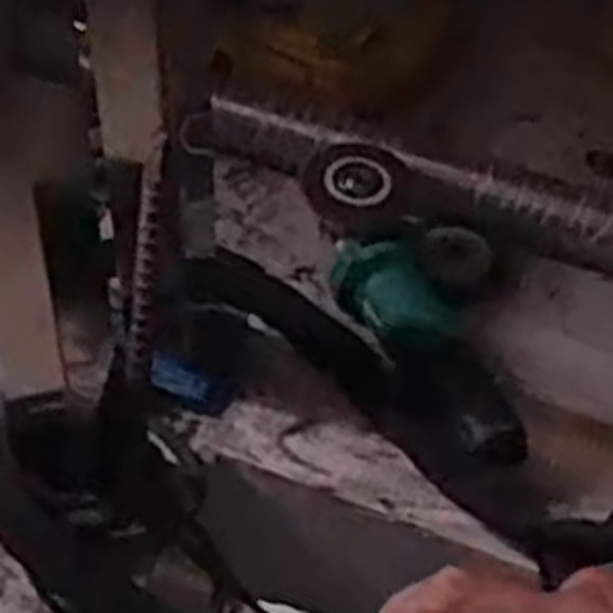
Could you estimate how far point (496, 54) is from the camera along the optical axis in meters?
1.244

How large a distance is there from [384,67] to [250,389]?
502 mm

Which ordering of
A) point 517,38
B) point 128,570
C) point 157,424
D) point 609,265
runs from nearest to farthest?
1. point 128,570
2. point 157,424
3. point 609,265
4. point 517,38

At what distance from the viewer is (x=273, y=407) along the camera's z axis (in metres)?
0.910

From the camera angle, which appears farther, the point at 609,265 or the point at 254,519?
the point at 609,265

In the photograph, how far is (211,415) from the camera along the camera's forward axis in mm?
911

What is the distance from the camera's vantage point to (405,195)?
1.002 metres

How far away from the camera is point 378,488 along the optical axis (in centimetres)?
86.2

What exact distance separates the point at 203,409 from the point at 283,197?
0.251 meters

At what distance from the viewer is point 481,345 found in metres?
0.946

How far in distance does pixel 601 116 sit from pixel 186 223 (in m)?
0.513

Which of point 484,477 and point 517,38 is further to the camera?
point 517,38

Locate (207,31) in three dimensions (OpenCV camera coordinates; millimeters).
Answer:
(-85, -236, 1071)

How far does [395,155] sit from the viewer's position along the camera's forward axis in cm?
100.7

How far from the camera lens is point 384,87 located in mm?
1300

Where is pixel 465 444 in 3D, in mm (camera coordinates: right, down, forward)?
(110, 96, 857)

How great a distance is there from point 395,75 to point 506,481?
575 millimetres

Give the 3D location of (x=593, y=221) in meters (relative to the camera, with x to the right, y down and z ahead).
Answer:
(0.234, -0.069, 0.999)

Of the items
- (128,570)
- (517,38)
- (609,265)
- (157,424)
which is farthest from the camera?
(517,38)

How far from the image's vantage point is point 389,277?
0.942 metres

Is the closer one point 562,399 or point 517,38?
point 562,399

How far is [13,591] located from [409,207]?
42.3cm

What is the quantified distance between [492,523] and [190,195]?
328mm
